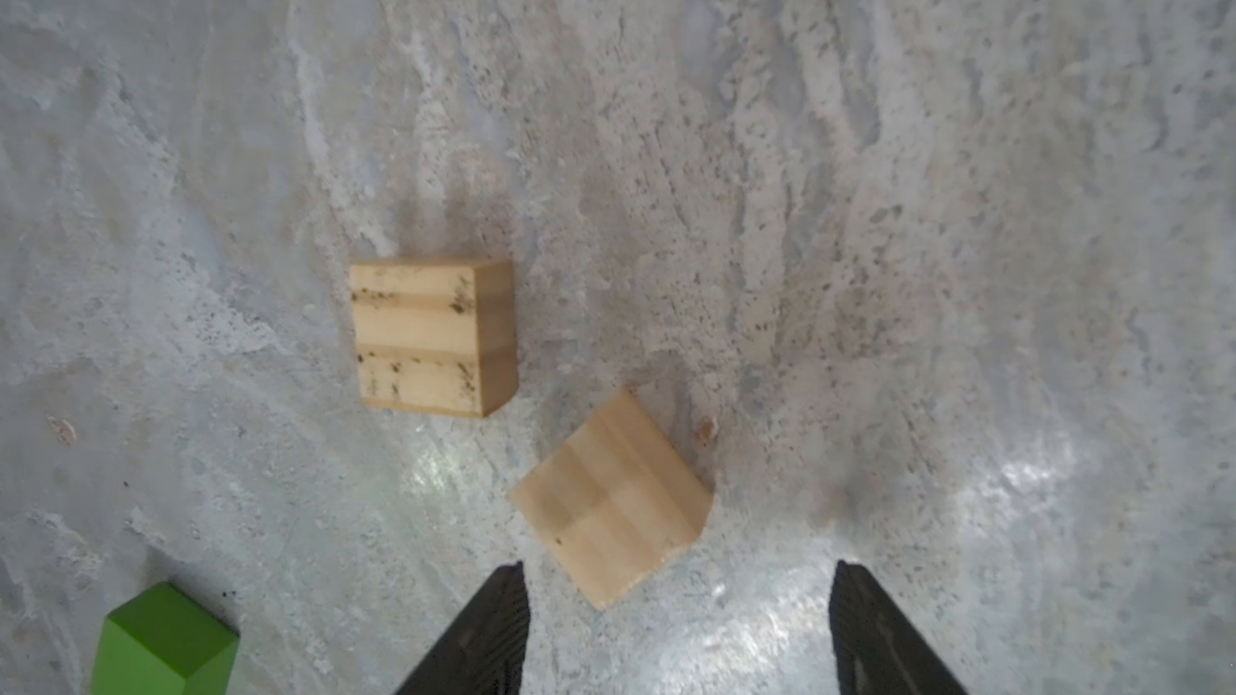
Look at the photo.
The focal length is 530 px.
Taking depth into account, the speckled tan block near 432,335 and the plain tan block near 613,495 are 0.048m apart.
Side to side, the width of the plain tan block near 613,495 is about 0.033m.
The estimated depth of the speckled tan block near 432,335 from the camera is 0.109m.
